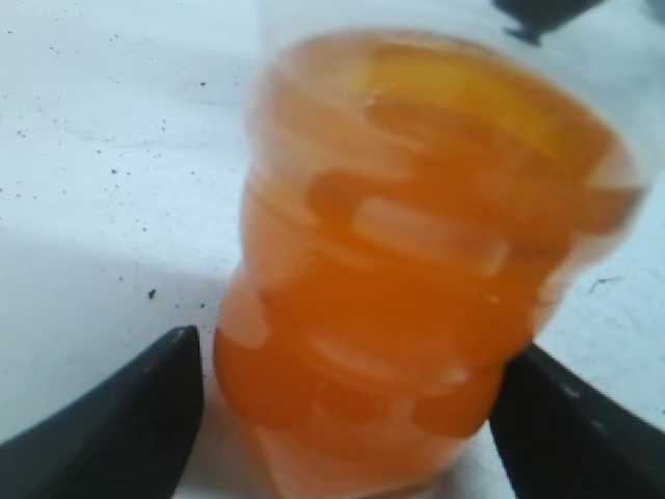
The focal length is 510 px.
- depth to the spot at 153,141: 22.7 centimeters
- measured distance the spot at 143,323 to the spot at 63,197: 6.8 centimeters
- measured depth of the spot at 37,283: 16.8 centimeters
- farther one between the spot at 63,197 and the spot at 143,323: the spot at 63,197
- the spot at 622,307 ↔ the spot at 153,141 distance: 20.4 centimeters
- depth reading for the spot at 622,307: 19.4 centimeters
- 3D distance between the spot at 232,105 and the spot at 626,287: 19.6 centimeters
